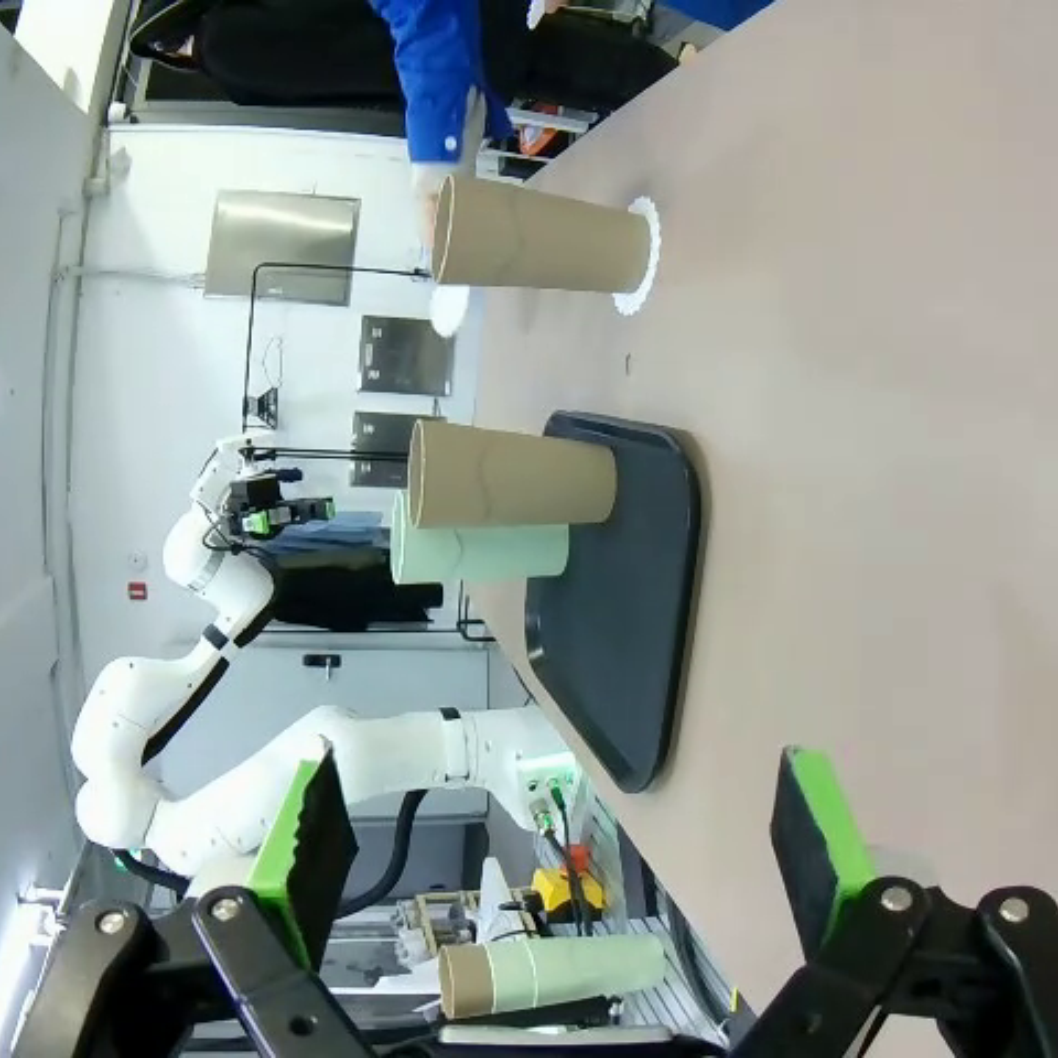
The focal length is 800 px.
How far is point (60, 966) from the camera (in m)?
0.078
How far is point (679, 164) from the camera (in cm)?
53.0
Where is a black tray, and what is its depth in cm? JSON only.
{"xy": [607, 627], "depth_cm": 63.5}
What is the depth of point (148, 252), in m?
3.638
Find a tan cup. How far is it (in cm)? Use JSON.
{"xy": [499, 232], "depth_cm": 53.4}
